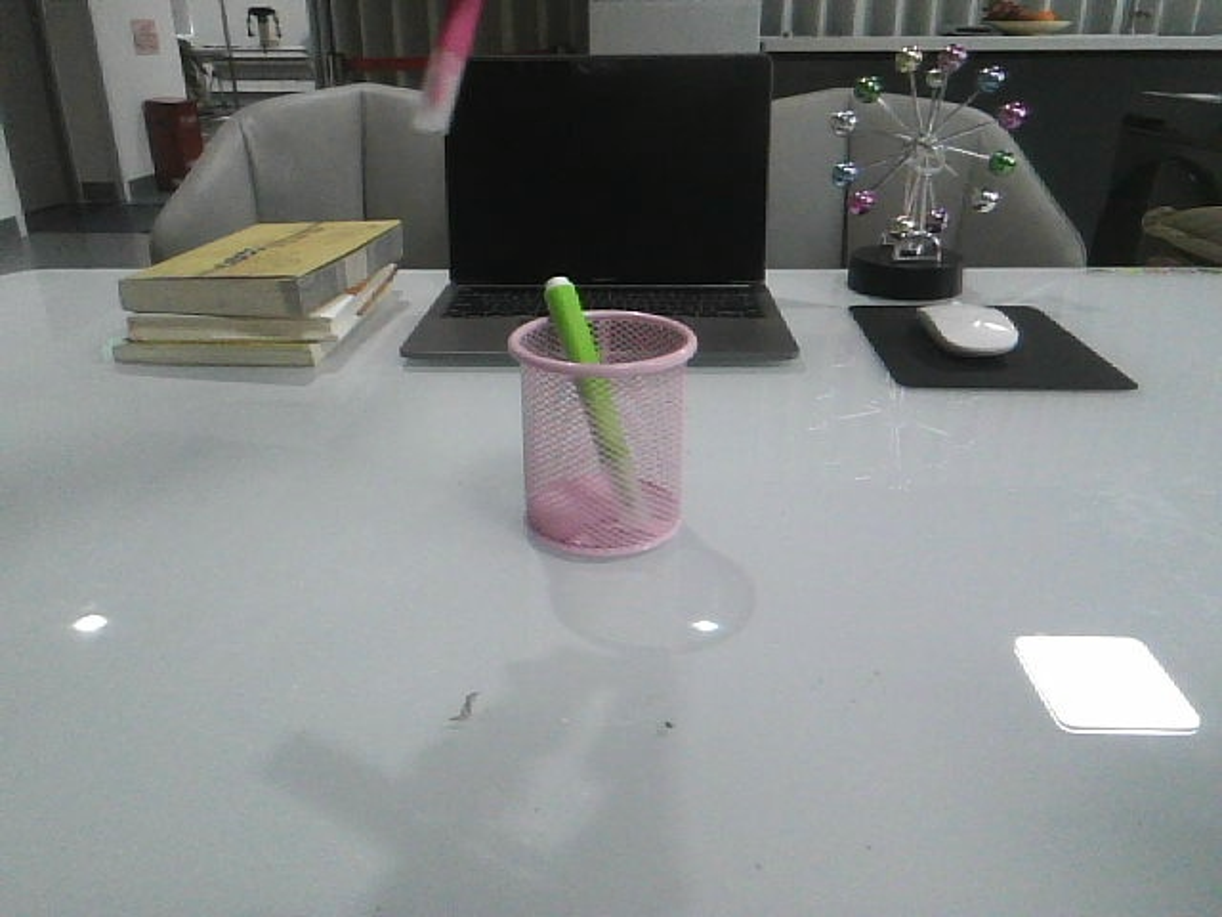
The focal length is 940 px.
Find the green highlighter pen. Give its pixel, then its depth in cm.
(573, 321), 46.8 cm
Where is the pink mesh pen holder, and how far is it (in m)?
(604, 392), 0.419 m
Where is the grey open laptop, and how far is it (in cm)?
(638, 182), 87.2 cm
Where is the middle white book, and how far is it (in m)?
(331, 319), 0.717 m
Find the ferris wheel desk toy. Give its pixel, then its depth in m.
(894, 186), 1.120 m
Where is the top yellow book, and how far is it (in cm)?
(252, 276), 70.5 cm
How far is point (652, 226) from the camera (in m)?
0.881
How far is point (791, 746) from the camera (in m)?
0.339
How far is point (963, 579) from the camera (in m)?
0.438
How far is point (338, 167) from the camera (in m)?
1.250
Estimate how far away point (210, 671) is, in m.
0.380
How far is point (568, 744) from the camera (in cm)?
34.2
